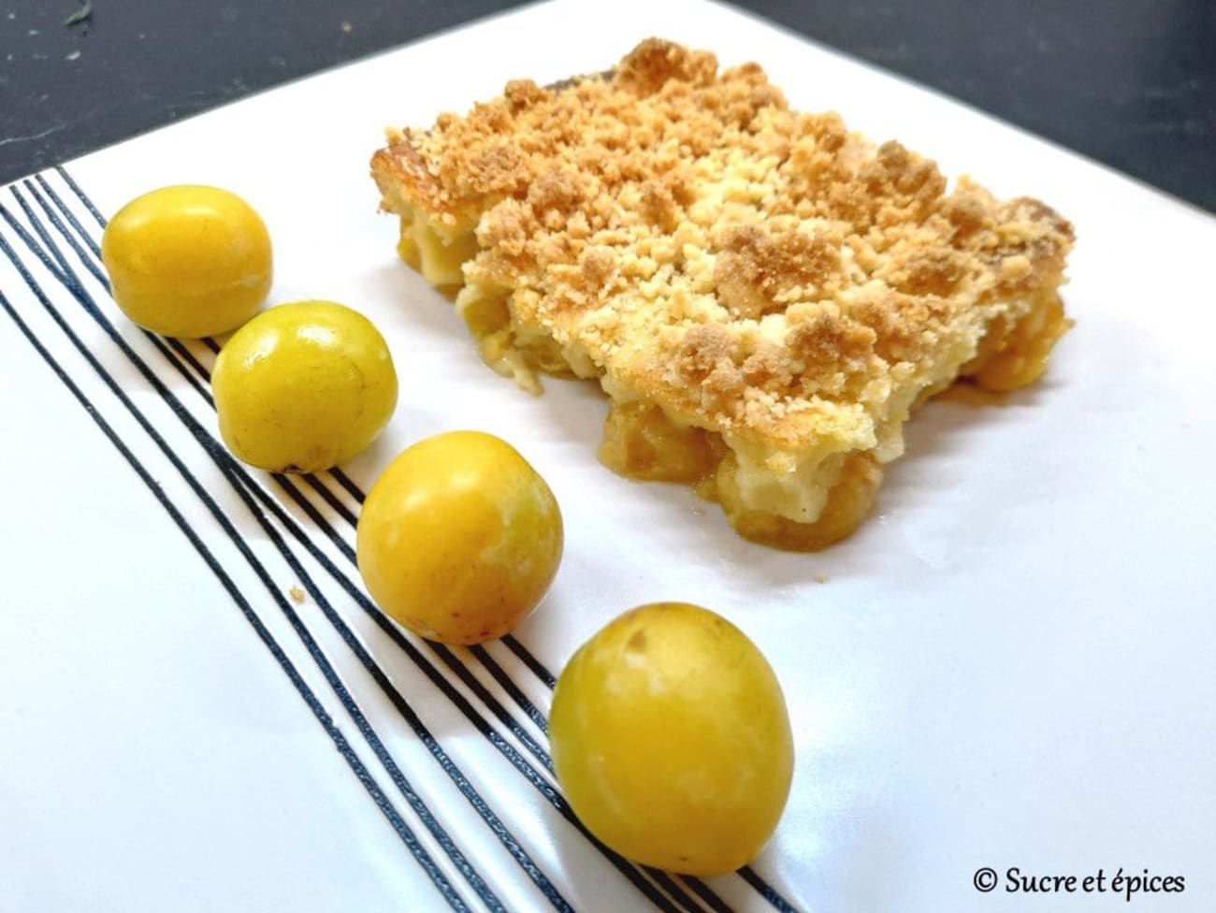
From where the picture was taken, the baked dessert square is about 22.2cm away.
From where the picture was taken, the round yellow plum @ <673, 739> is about 17.2cm away.
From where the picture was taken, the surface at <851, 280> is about 22.6cm away.
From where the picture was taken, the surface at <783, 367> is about 21.3cm away.
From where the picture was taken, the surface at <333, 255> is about 25.6cm away.
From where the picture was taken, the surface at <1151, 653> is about 20.4cm away.
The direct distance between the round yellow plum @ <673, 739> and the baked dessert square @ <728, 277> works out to 7.5cm.
